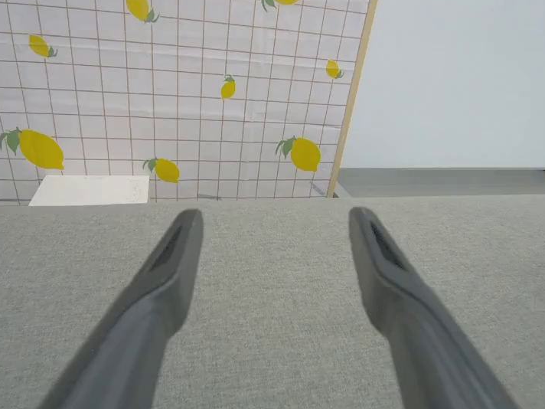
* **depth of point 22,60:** 684 mm
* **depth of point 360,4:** 791 mm
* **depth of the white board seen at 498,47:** 1109 mm
